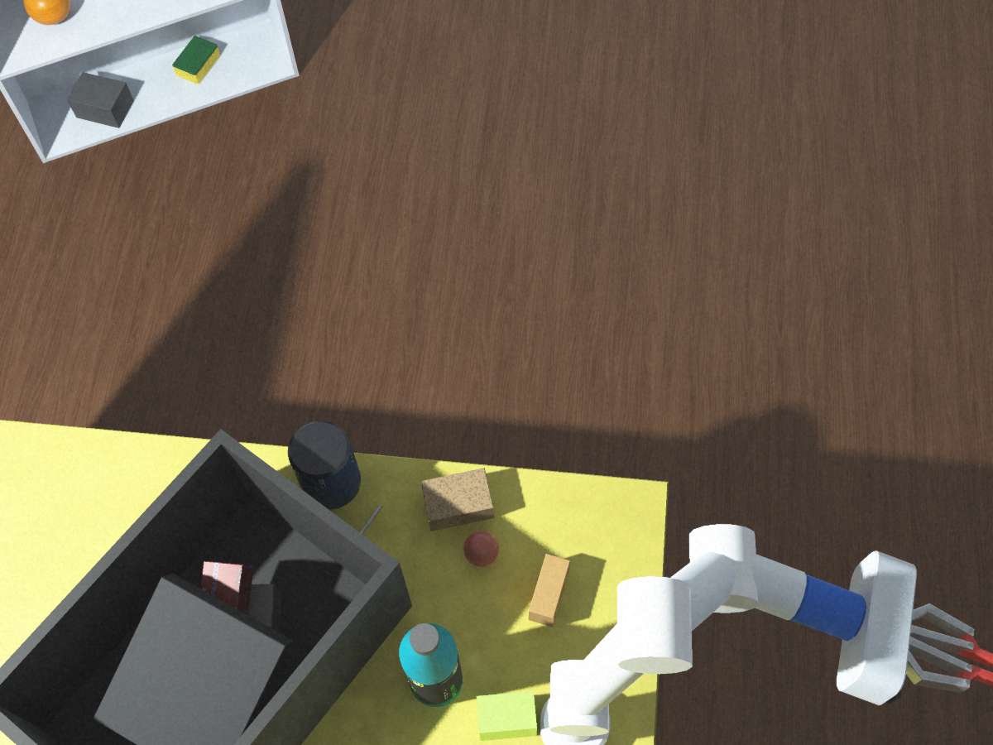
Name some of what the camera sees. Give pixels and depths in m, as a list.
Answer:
- can (324, 463): 1.463 m
- box (458, 499): 1.516 m

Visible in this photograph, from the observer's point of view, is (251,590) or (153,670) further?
(251,590)

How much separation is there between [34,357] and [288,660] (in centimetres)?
121.3

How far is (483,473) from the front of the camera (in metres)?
1.531

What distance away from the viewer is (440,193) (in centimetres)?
257.6

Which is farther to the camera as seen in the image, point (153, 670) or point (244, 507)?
point (244, 507)

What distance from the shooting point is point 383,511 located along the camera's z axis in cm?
155.2

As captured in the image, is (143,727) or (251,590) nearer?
(143,727)

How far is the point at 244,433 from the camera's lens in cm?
234.9

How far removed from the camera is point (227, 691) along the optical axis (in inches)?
52.83

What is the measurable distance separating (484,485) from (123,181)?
142.2 cm

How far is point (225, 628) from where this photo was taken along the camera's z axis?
4.410 ft

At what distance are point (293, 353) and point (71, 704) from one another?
3.478 feet

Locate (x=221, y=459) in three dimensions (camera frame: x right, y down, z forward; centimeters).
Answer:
(-31.3, 9.9, 143.5)

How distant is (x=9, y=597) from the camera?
1514 millimetres

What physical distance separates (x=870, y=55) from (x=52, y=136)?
1.747 m

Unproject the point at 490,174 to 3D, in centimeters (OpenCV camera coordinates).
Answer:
(-1.3, -40.8, 259.4)

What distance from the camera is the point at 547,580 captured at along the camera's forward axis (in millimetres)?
1467
